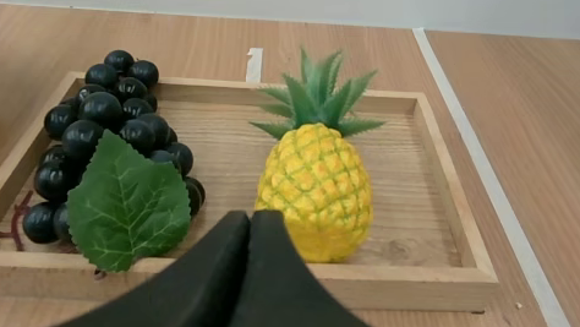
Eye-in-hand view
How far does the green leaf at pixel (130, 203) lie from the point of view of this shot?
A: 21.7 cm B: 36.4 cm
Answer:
A
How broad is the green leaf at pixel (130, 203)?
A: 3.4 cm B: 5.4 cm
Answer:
B
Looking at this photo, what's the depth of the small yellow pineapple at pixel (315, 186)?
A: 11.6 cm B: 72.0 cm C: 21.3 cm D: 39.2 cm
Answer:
C
